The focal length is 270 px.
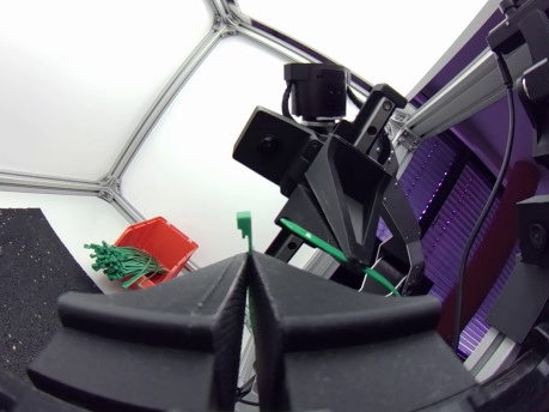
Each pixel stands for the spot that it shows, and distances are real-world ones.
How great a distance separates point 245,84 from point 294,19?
0.272m

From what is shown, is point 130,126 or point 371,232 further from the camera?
point 130,126

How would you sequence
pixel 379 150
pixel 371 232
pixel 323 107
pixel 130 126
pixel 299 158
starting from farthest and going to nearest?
pixel 130 126
pixel 379 150
pixel 323 107
pixel 299 158
pixel 371 232

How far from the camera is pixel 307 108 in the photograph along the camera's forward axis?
9.75 inches

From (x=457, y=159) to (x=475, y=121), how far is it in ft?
1.462

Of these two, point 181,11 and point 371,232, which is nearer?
point 371,232

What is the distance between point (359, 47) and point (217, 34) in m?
0.505

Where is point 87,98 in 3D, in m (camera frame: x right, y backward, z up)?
(-0.495, -0.558, 0.281)

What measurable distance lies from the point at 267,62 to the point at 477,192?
107.75 inches

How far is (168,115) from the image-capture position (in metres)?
0.839

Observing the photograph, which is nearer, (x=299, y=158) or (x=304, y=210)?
(x=304, y=210)

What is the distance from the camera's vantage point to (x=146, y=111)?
2.675 feet

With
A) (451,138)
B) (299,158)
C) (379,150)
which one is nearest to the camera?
(299,158)

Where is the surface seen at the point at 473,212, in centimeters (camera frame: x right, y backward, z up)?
(214.7, -235.5, -11.8)

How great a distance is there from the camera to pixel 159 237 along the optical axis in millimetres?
709

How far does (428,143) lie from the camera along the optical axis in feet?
7.924

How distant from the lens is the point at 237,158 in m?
0.196

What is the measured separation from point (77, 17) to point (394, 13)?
67.8 cm

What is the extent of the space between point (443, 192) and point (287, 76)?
2.631m

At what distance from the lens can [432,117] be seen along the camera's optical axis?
0.572 metres

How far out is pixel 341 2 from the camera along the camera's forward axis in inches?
18.53

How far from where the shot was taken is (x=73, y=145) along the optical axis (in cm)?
61.2

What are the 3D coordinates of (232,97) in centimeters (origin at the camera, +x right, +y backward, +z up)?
(-13.1, -81.7, 34.8)
